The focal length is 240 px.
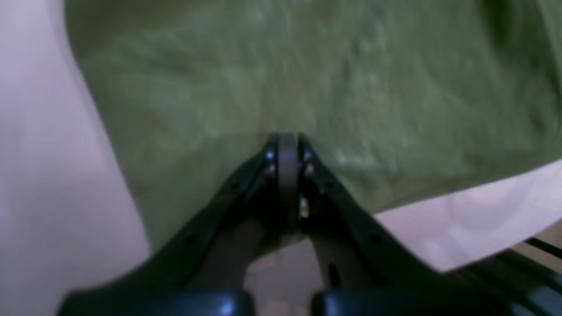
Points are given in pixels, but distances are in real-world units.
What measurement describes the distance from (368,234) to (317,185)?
0.087 feet

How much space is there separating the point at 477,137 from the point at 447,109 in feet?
0.082

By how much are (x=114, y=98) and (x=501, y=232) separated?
0.781 feet

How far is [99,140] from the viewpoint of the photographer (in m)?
0.115

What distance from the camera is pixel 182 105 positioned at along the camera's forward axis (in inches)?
4.87

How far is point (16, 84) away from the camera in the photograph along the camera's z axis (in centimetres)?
11.0

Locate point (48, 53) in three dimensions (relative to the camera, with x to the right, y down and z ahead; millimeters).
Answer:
(-111, -50, 109)

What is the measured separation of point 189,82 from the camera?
124 mm

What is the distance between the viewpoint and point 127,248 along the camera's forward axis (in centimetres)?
12.1

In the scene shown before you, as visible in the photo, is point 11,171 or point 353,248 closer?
point 353,248

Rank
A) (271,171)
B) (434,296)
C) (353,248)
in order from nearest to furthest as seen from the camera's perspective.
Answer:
(434,296), (353,248), (271,171)

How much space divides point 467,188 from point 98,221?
210 mm

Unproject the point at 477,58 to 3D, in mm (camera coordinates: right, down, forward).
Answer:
(119, -64, 147)

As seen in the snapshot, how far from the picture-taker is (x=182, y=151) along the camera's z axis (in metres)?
0.125

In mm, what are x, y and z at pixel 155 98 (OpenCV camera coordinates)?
(-66, -31, 120)

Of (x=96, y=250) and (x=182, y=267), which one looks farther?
(x=96, y=250)

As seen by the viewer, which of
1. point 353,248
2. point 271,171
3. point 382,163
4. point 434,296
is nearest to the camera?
point 434,296

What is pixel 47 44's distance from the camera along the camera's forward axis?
10.8 centimetres

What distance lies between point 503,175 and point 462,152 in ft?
0.100

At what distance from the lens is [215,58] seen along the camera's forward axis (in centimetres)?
12.5

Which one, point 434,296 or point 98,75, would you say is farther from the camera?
point 98,75

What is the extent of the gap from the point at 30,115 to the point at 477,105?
24.5 cm

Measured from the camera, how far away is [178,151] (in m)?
0.124
